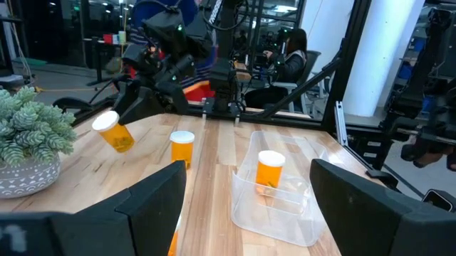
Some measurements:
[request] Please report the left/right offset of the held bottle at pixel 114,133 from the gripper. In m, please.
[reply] Left by 0.210 m
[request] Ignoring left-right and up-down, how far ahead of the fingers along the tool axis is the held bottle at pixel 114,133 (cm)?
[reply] 27.3 cm
